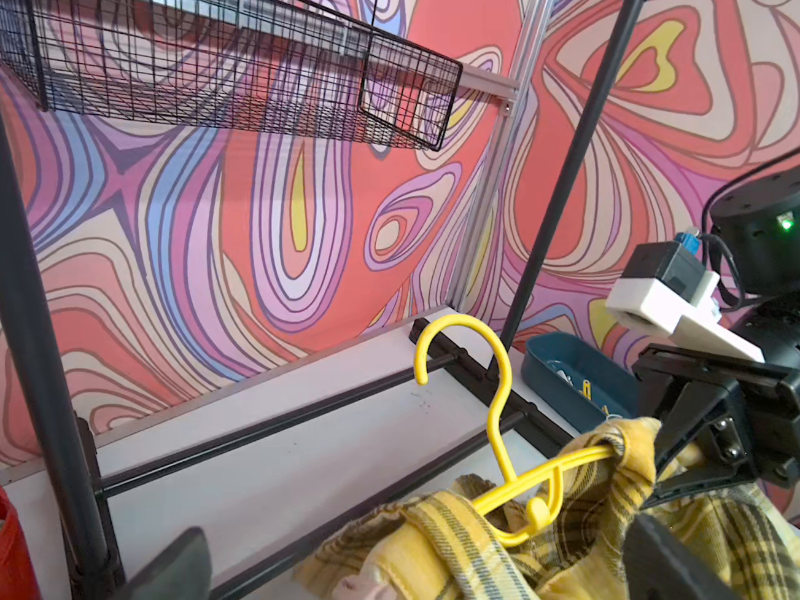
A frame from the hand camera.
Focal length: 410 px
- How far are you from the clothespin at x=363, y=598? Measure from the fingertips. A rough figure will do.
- The gap is 8 cm.
